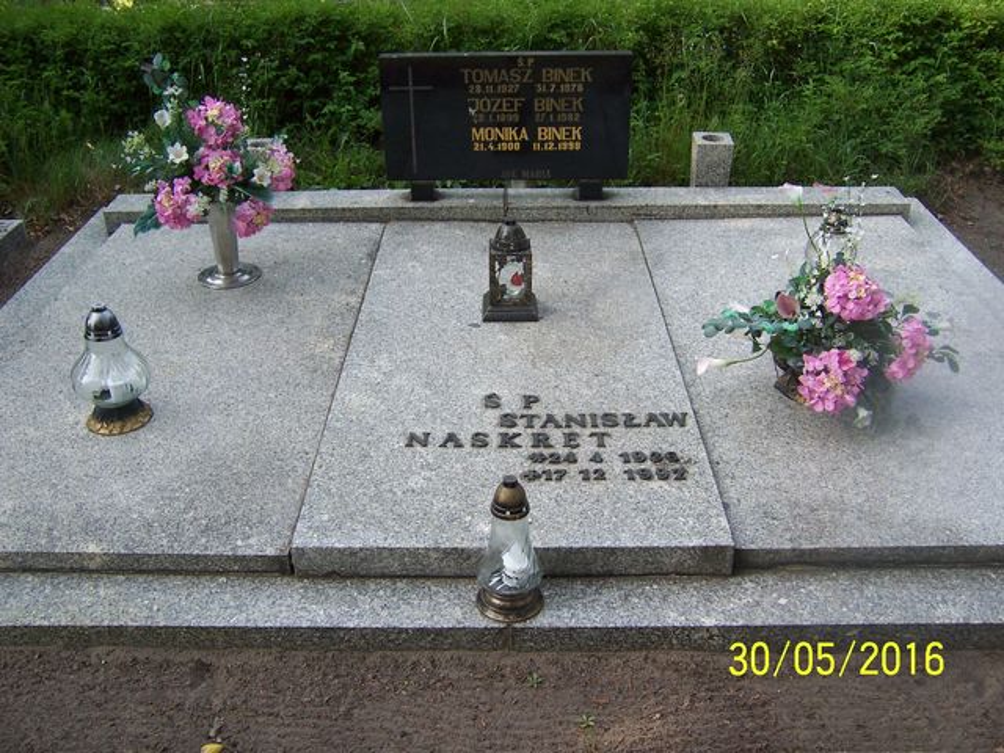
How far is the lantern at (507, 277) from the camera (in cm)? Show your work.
Edge pixels: (510, 220), (510, 322)
Physical size ≈ 26.8 cm
Size in the image = 322 - 220 = 102 px
Focal length ≈ 960 px
Depth = focal length × physical size / size in the image = 960 × 26.8 / 102 = 252.2 cm
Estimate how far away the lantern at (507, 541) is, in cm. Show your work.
Edge pixels: (510, 475), (509, 624)
Physical size ≈ 26.1 cm
Size in the image = √((510 - 509)² + (624 - 475)²) = 149 px
Depth = focal length × physical size / size in the image = 960 × 26.1 / 149 = 168.2 cm
